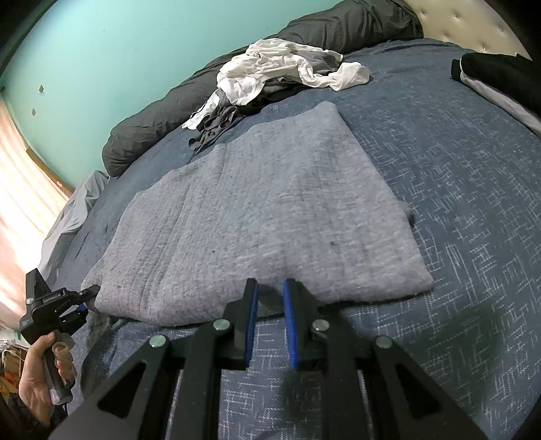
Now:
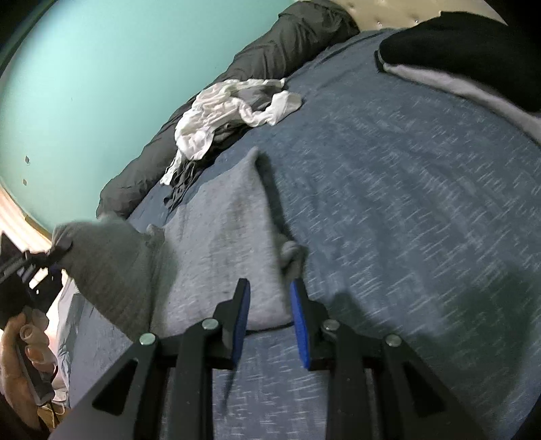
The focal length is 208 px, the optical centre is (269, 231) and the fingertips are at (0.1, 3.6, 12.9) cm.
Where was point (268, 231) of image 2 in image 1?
[383, 181]
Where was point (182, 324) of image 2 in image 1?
[241, 284]
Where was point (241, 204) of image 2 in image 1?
[334, 147]
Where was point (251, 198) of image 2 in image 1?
[346, 144]
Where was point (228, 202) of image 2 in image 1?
[316, 141]
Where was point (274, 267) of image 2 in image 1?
[406, 221]
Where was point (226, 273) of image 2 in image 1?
[328, 220]
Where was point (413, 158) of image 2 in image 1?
[501, 162]
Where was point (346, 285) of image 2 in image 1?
[466, 260]
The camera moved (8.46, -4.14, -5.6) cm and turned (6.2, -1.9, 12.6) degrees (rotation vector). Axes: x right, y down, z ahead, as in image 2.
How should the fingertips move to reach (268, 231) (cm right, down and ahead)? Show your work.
Match in image 1: (383, 181)
Lens distortion: too large to triangulate
Depth by eye ≈ 20.1 cm
Right of the camera = (x − centre x) × depth ÷ focal length = (268 − 269) × 20.1 ÷ 208 = -0.1 cm
Down from the camera = (y − centre y) × depth ÷ focal length = (231 − 231) × 20.1 ÷ 208 = 0.0 cm
From the fingertips = (right, down, depth) − fingertips = (-0.1, 0.0, 20.1) − (0.1, 3.6, 12.9) = (-0.2, -3.6, 7.2) cm
Between the fingers? no
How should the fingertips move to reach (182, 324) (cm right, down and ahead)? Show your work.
Match in image 1: (241, 284)
Lens distortion: too large to triangulate
Depth by eye ≈ 18.9 cm
Right of the camera ≈ -9.2 cm
Down from the camera ≈ 9.7 cm
From the fingertips = (right, down, depth) − fingertips = (-9.2, 9.7, 18.9) − (0.1, 3.6, 12.9) = (-9.3, 6.1, 6.0) cm
Between the fingers? no
